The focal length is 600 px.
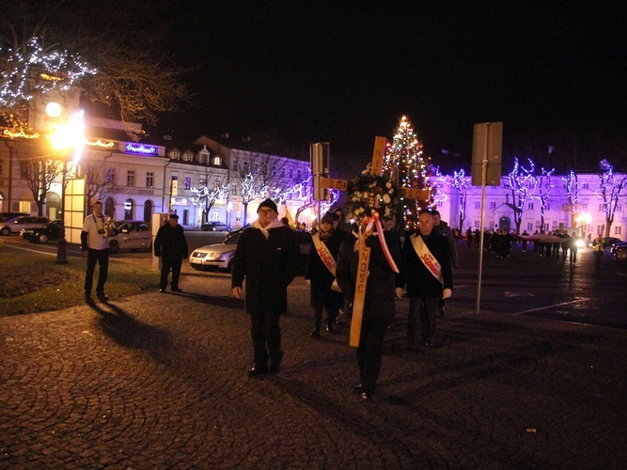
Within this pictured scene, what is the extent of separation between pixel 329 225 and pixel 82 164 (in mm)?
56794

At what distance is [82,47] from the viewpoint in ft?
54.4

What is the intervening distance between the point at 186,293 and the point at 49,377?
7.20 meters

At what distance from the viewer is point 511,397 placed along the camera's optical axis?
6.22 meters

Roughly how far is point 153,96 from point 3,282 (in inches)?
264

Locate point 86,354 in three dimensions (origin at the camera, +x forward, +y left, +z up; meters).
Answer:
(7.56, 2.87, -1.51)

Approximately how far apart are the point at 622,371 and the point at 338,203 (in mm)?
65563

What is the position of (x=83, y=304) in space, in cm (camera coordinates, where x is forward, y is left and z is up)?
(1156, 444, -133)

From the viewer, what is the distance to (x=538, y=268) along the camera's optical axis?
88.2 feet

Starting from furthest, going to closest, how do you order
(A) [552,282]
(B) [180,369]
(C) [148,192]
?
(C) [148,192] > (A) [552,282] > (B) [180,369]

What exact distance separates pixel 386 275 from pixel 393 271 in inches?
3.8

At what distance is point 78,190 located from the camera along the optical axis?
23.8 m

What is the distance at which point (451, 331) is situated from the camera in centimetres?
984

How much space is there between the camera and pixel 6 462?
4.35 metres

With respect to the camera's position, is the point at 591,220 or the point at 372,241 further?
the point at 591,220

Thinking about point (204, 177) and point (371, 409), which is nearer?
point (371, 409)

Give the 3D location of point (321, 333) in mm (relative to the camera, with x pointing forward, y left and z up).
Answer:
(9460, -136, -1562)

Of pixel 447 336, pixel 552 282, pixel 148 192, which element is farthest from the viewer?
pixel 148 192

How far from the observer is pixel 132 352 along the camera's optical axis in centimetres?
779

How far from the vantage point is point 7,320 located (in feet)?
31.9

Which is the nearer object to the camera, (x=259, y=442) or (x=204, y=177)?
(x=259, y=442)

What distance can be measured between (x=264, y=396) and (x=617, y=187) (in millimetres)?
71247

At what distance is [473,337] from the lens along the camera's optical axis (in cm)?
929
